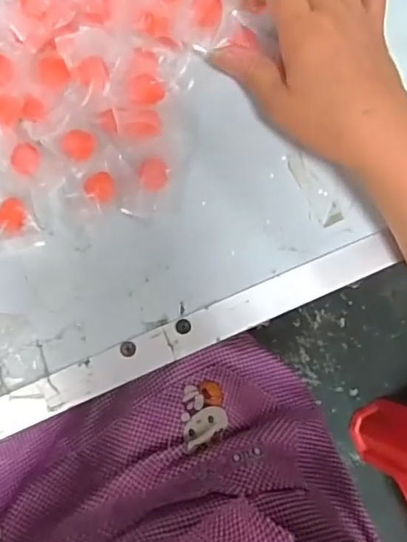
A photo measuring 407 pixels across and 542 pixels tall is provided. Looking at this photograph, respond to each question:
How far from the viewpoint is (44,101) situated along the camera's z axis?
0.34 metres

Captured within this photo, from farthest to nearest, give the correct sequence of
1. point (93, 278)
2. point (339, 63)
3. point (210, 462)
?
point (210, 462) → point (93, 278) → point (339, 63)

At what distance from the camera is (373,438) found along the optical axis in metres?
1.02

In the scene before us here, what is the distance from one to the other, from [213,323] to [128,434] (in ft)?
0.43

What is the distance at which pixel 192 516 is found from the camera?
1.120 ft

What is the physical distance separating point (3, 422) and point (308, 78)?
28.4 centimetres

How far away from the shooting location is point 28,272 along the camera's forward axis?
34.1cm

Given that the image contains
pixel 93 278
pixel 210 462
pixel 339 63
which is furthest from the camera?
pixel 210 462

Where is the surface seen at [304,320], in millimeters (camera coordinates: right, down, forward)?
(190, 96, 1046)

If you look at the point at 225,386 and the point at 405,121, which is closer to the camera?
the point at 405,121

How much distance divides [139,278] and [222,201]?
77mm

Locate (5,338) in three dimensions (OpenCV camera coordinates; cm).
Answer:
(-12.9, 4.3, 33.6)

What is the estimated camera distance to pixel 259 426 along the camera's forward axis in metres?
0.42

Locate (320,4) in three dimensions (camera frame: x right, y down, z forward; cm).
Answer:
(6.9, -15.9, 32.2)

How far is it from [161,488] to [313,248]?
202 millimetres

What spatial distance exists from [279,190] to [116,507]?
0.808 ft

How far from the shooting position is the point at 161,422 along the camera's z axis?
1.358 ft

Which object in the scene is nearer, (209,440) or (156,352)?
(156,352)

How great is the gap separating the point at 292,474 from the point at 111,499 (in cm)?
13.5

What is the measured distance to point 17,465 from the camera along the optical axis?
0.45 meters

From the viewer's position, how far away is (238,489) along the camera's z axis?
0.38 metres

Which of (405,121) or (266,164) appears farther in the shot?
(266,164)

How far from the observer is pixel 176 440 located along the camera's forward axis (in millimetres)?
406
